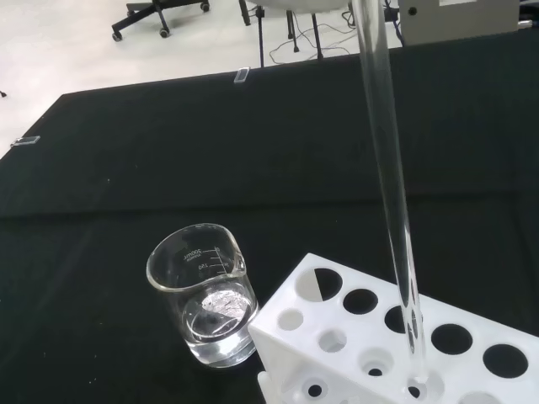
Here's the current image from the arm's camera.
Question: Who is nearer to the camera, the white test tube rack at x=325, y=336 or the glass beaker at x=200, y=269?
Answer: white test tube rack

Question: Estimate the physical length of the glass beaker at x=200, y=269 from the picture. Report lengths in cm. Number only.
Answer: 11.3

